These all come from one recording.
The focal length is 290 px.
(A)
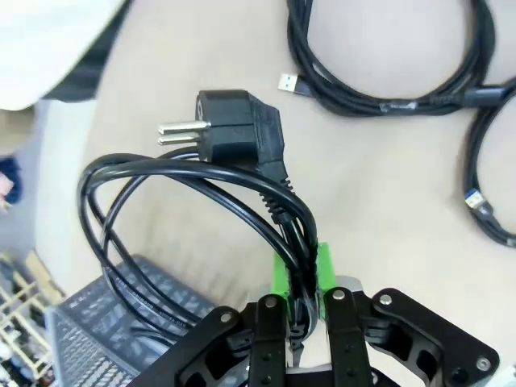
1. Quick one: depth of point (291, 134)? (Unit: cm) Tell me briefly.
The camera is 22.3 cm from point (291, 134).
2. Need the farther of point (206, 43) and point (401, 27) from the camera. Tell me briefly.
Probably point (206, 43).
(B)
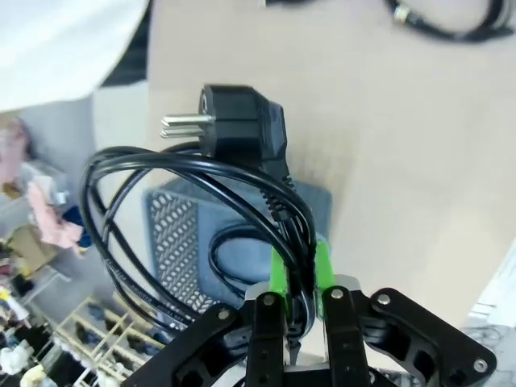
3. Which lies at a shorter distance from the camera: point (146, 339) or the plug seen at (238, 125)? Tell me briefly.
Should be the plug seen at (238, 125).
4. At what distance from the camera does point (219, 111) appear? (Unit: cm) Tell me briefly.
It's about 11.3 cm away.
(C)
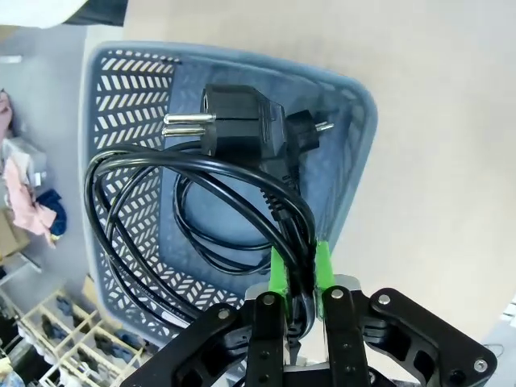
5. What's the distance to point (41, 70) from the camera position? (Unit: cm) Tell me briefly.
It's 149.3 cm away.
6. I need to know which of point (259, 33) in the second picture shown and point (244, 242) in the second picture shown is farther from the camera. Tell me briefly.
Point (244, 242) in the second picture shown is more distant.
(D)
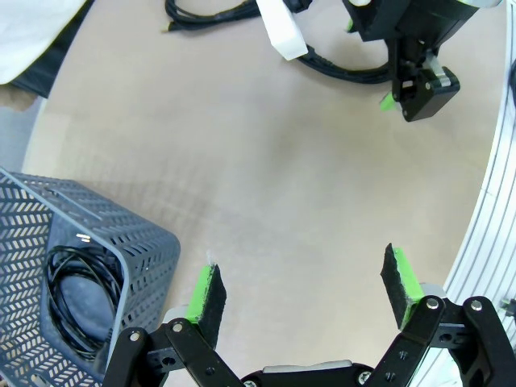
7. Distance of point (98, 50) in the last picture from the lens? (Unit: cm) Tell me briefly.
33.3 cm.
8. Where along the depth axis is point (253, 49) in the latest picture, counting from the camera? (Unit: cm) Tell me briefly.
30.5 cm, roughly.
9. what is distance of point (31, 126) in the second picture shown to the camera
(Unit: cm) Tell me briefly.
That's 185.4 cm.
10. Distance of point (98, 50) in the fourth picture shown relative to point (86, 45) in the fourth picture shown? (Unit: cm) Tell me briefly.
Just about 3.3 cm.
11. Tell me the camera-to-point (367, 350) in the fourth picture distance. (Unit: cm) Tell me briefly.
Roughly 29.5 cm from the viewpoint.
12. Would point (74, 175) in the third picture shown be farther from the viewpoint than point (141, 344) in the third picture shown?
No
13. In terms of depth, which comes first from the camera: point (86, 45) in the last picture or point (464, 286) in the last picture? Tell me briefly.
I'd say point (464, 286) in the last picture.
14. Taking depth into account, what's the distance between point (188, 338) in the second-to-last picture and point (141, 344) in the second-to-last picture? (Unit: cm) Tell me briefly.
roughly 257.1 cm
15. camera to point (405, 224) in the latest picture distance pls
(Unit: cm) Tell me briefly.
I'd estimate 28.9 cm.
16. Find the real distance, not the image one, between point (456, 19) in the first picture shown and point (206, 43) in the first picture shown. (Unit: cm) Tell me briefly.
20.4 cm or so.
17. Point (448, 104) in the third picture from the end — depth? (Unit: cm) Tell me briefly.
Depth: 28.4 cm.
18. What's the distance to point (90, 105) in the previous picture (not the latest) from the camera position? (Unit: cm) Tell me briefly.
Point (90, 105) in the previous picture (not the latest) sits about 21.2 cm away.
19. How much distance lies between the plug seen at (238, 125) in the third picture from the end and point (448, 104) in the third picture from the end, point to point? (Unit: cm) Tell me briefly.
Just about 29.9 cm.
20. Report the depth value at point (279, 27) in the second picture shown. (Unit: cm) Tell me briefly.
The camera is 31.1 cm from point (279, 27) in the second picture shown.
